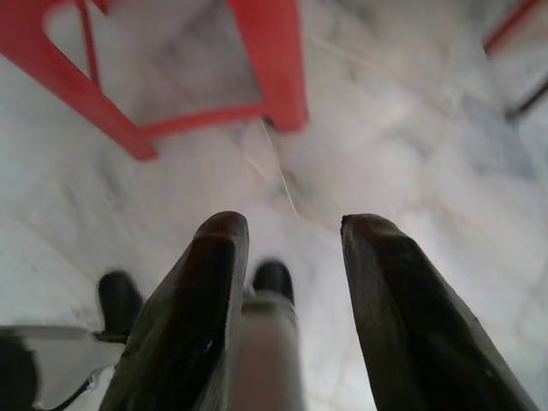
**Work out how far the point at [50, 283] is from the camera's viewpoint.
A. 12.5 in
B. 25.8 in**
B

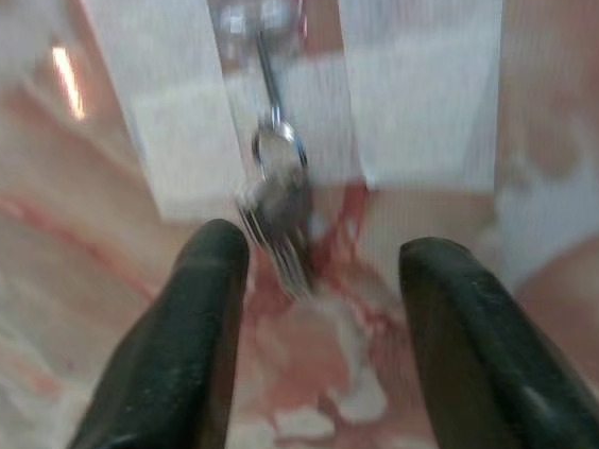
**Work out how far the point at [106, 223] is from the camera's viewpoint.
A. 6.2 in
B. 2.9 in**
A

